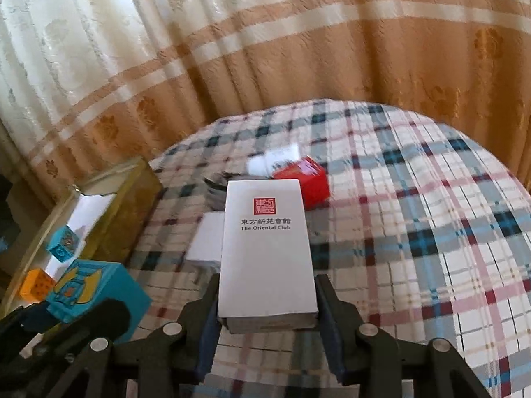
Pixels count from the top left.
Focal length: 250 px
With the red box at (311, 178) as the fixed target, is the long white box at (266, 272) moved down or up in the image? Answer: up
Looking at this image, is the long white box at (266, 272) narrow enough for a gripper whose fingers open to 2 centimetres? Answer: no
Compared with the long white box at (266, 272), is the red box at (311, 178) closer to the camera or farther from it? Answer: farther
